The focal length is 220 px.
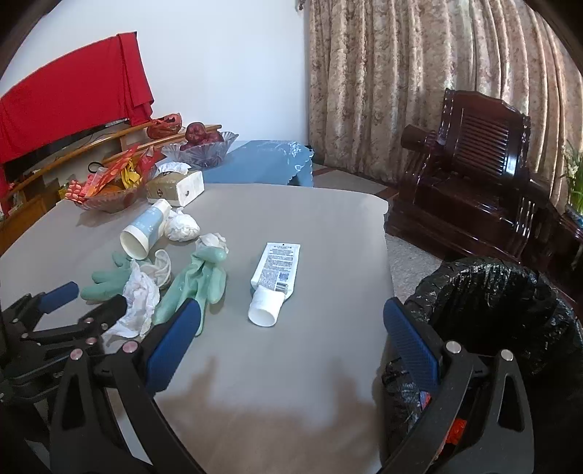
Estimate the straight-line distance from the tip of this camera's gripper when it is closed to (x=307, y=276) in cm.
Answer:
12.9

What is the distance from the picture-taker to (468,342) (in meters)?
0.237

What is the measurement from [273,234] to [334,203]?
14.5cm

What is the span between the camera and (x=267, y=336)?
0.191 metres

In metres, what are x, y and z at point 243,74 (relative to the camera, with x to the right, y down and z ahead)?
(-0.451, -1.507, 1.614)

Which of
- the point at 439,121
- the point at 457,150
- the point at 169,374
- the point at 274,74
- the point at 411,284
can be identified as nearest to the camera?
the point at 169,374

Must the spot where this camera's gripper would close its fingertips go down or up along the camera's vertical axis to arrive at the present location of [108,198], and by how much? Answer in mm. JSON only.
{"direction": "up", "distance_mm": 125}

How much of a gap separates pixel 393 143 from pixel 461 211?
111.0cm

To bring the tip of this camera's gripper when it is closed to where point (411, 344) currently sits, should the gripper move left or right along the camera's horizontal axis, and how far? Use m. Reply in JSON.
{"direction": "right", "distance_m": 0.047}

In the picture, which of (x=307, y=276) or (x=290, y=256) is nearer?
(x=307, y=276)

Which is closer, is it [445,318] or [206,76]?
[445,318]

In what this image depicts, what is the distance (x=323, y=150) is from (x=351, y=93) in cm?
72.8

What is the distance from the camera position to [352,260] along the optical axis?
0.277 m

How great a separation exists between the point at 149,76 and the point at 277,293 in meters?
1.873

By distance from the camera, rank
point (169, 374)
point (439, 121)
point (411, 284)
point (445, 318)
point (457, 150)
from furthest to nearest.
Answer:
point (439, 121) → point (457, 150) → point (411, 284) → point (445, 318) → point (169, 374)

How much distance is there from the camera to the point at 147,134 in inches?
44.90

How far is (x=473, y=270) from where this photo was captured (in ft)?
0.679

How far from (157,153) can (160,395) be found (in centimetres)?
51.8

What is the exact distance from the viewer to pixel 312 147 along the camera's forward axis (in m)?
2.438

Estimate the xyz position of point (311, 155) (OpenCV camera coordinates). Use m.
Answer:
(0.084, -0.376, 0.957)

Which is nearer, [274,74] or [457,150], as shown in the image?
[457,150]

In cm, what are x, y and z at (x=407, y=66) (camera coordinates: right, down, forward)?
(94.2, -141.5, 124.3)

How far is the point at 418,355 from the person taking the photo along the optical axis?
0.221 ft

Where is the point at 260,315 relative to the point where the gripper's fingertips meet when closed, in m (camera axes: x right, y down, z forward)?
(-0.031, 0.033, 0.064)

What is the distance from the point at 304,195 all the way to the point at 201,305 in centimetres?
30.5

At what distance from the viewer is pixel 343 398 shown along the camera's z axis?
138mm

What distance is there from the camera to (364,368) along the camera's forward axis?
16.0 cm
